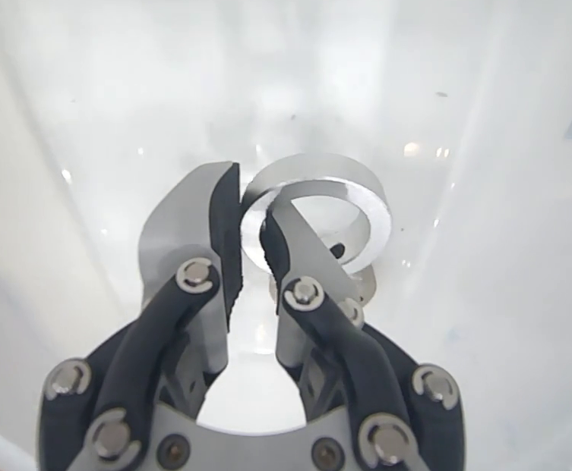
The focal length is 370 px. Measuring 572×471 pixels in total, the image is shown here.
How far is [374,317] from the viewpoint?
23.3 cm

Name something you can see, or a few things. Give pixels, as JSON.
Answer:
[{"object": "silver metal ring", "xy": [342, 192]}]

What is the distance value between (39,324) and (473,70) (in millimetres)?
301

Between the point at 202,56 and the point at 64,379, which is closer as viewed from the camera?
the point at 64,379

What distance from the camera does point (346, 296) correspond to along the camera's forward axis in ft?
0.318

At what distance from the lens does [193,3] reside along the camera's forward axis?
0.109m

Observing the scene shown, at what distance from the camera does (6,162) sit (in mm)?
153

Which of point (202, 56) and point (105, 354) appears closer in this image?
point (105, 354)

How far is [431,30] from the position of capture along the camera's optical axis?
117 millimetres

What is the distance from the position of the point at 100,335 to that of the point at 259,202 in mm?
205

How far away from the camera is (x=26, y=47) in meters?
0.117

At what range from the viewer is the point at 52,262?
202 millimetres

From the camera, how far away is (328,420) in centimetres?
6.9

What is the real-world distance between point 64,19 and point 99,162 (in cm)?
6.1

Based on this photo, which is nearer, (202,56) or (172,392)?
(172,392)

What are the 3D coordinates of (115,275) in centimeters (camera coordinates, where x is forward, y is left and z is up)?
(20.9, 10.1, -2.4)

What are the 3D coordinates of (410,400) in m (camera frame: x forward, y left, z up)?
(0.076, -0.024, -0.032)

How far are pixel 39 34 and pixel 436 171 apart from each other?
164 mm
